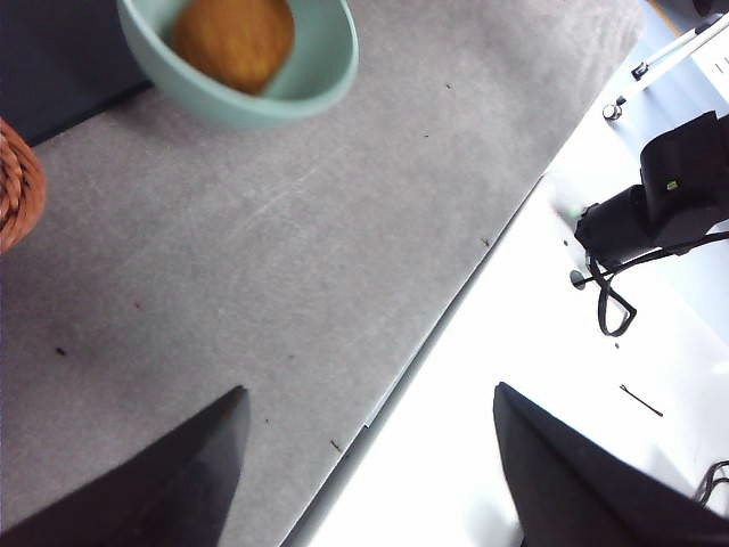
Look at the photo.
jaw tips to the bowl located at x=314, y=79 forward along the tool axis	24.9 cm
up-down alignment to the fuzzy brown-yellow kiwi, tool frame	9.2 cm up
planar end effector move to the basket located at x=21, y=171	15.2 cm left / 3.4 cm up
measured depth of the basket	22.2 cm
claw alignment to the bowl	3.8 cm left / 7.2 cm up
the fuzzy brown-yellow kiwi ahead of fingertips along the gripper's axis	22.4 cm
